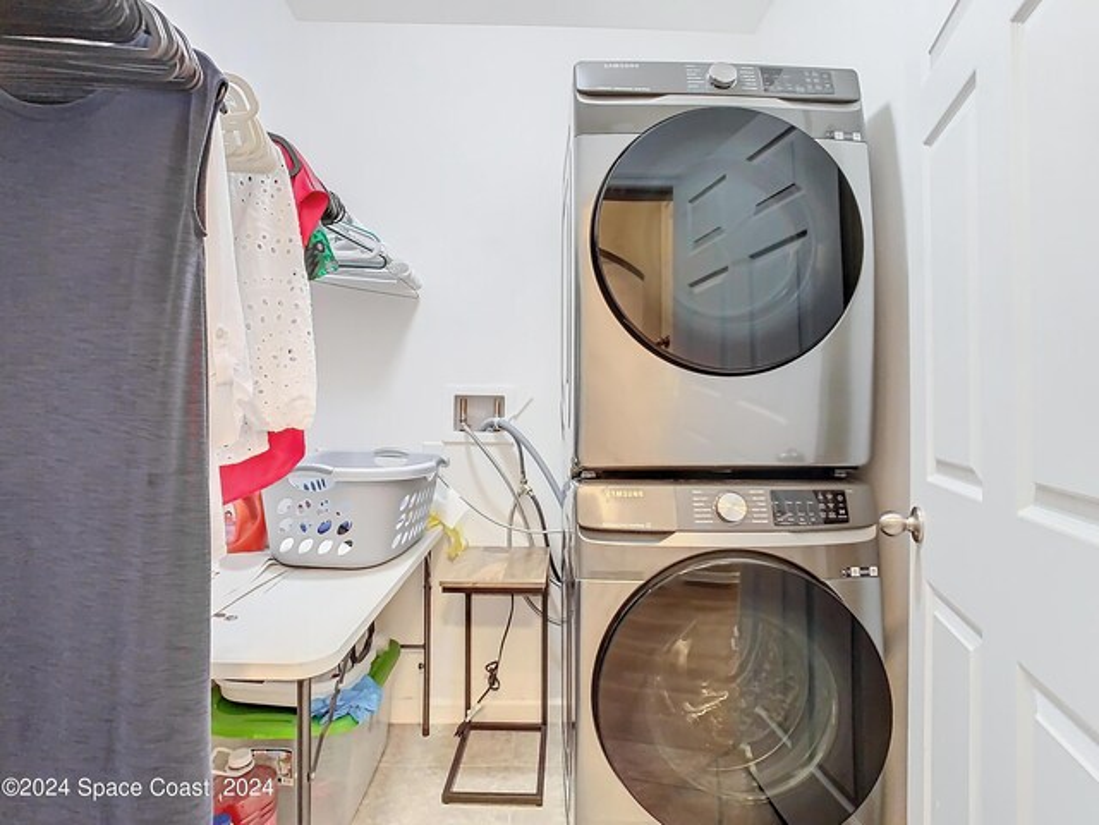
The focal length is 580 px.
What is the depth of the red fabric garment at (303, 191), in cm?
109.8
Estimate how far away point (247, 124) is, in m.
0.85
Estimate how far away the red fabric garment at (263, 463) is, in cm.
100.8
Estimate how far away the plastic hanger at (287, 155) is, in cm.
109.2
